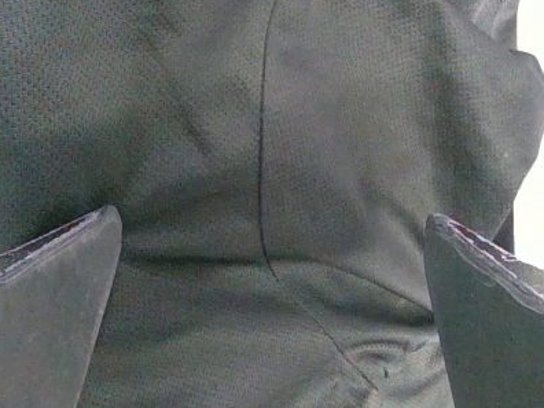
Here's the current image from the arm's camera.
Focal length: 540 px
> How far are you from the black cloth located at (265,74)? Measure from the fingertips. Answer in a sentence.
Measured from the fingertips, the black cloth is 4.5 cm away.
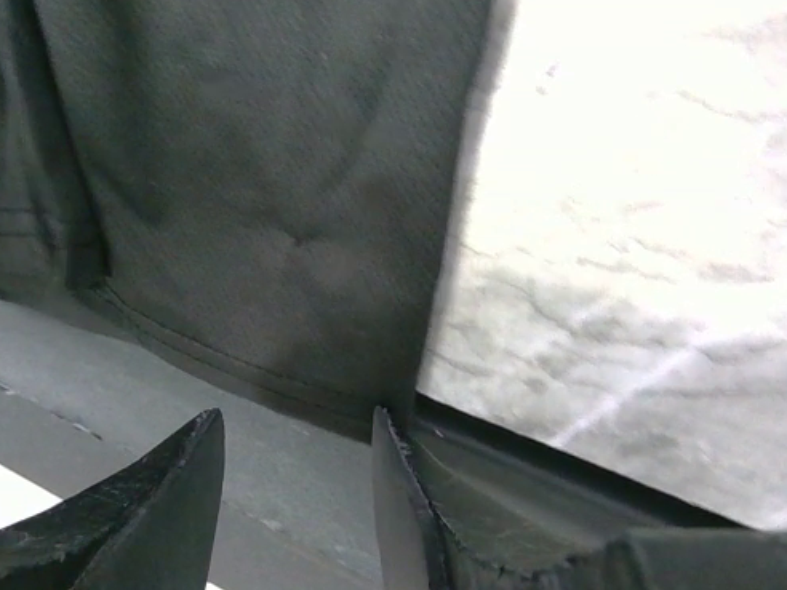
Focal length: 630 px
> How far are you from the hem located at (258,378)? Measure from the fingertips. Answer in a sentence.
Measured from the fingertips, the hem located at (258,378) is 1.6 cm away.
